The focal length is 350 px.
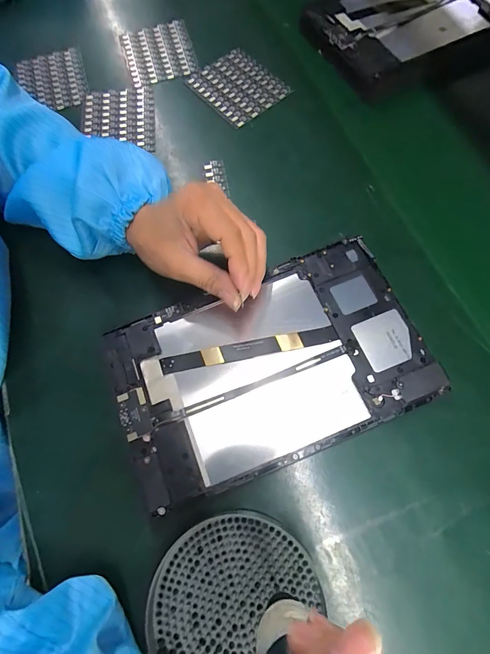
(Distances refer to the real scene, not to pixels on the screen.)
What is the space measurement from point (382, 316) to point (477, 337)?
3.50 inches

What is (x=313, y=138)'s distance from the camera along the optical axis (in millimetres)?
373

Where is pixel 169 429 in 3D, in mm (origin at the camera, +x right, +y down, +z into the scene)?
(-58, 78, 266)

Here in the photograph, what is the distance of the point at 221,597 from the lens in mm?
237

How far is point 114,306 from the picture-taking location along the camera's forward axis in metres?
0.327

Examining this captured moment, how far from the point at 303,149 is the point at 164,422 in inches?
11.98

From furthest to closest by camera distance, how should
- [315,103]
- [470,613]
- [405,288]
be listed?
1. [315,103]
2. [405,288]
3. [470,613]

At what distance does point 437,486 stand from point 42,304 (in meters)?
0.373

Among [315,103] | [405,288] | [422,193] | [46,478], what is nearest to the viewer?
[46,478]

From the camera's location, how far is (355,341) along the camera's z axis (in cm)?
28.2

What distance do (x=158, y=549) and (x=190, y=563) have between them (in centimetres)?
2.6

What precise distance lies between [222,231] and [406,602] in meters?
0.273

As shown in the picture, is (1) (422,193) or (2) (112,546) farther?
(1) (422,193)

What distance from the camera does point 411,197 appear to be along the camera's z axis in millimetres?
357

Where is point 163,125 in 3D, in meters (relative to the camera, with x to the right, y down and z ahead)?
(-0.095, -0.235, 0.407)

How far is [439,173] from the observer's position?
1.198 feet

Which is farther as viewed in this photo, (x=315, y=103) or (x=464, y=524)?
(x=315, y=103)

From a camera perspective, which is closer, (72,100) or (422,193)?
(422,193)

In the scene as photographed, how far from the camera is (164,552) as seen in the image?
0.249 m

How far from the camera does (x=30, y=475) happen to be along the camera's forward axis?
0.279 m

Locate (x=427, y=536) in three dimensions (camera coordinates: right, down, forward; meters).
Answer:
(0.128, 0.146, 0.244)

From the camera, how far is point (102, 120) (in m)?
0.403

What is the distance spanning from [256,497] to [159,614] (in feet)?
0.322
